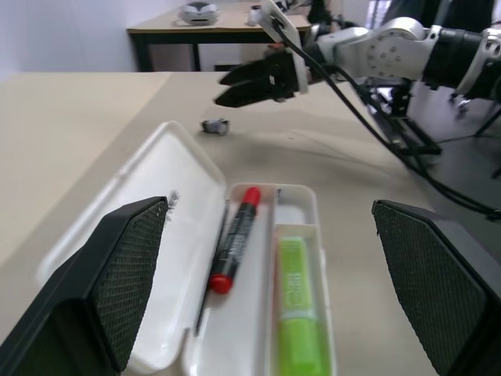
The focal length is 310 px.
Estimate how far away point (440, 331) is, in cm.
6.7
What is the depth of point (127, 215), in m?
0.076
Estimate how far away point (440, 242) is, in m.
0.068
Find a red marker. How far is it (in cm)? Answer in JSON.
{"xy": [228, 258], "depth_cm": 23.4}
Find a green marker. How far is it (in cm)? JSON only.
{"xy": [303, 354], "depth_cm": 18.3}
